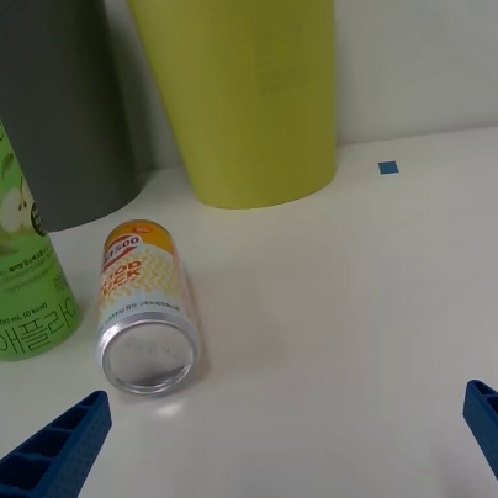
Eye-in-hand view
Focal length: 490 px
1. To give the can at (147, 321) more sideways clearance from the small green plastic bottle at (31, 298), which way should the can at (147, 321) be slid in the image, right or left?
right
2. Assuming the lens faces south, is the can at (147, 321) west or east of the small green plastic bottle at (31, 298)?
west
